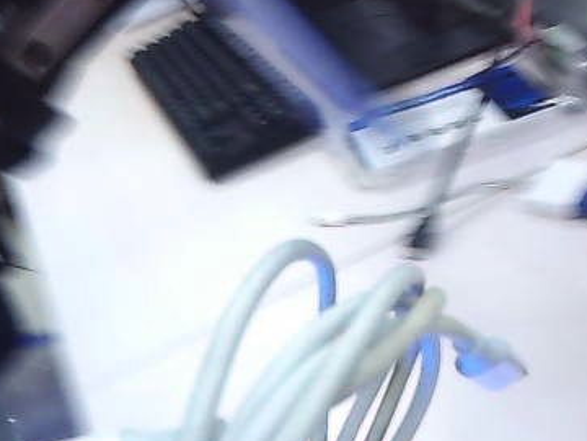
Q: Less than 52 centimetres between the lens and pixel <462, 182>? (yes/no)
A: No.
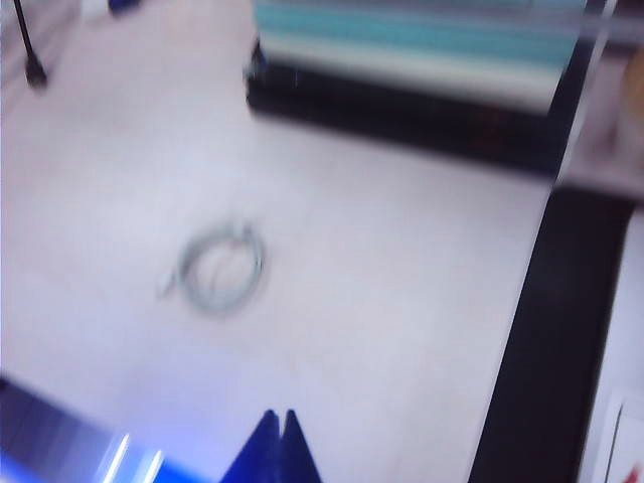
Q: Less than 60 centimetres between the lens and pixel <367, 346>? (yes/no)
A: Yes.
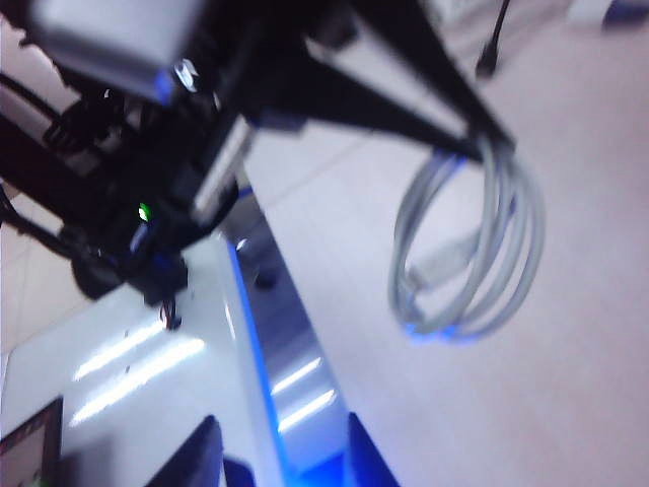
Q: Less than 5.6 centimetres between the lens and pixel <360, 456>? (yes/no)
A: No.
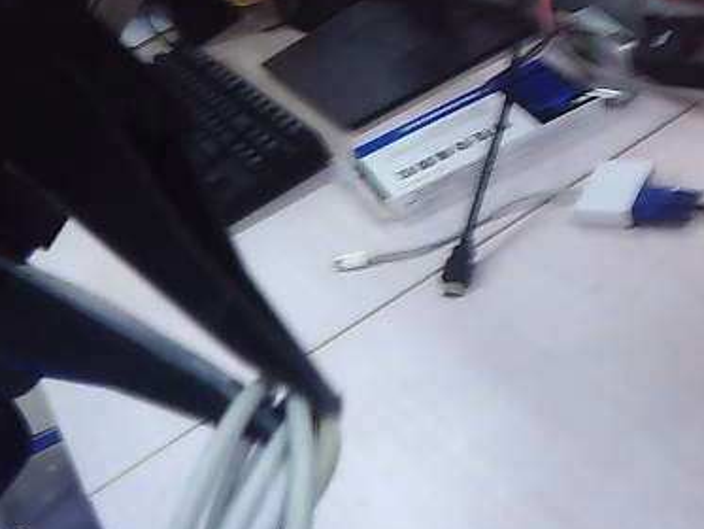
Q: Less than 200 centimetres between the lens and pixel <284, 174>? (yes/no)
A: Yes.
